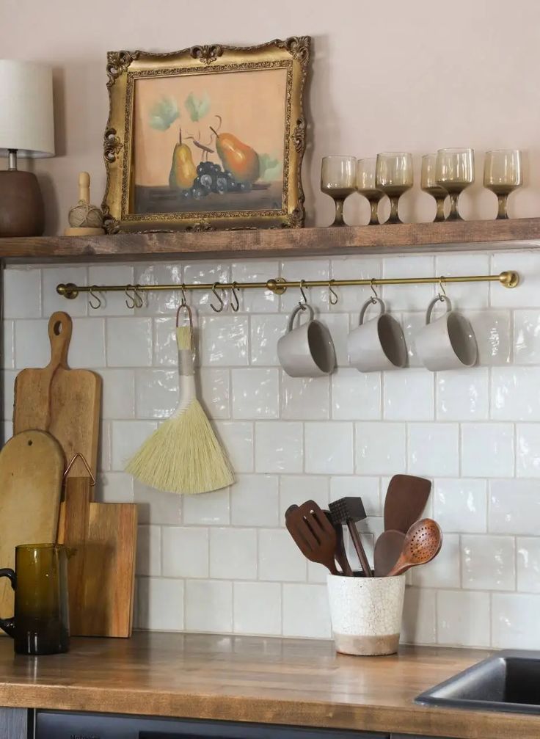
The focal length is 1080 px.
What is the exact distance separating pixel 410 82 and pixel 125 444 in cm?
108

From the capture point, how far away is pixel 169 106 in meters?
2.54

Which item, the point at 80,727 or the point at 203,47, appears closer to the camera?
the point at 80,727

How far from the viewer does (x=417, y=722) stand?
1812 mm

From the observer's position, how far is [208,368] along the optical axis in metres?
2.57

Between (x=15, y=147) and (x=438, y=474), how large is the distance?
1213 mm

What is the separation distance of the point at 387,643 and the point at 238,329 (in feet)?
2.60

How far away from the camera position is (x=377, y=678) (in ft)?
6.70

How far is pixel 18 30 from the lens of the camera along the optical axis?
268 centimetres

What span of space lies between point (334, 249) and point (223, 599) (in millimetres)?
864

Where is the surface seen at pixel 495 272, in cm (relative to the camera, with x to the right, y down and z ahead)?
(49, -21, 236)

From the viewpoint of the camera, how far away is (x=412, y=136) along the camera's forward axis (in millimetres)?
2396

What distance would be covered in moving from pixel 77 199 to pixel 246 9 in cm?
61

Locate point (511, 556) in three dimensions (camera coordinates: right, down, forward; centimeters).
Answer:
(52, 41, 234)

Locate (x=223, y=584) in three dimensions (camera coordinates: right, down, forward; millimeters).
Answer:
(-110, 506, 2541)

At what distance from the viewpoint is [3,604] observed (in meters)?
2.56

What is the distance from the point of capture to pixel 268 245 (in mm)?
2293

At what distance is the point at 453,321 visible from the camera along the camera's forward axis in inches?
91.5

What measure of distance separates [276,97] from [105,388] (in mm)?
805

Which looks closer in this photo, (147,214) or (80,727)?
(80,727)

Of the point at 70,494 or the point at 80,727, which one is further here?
the point at 70,494
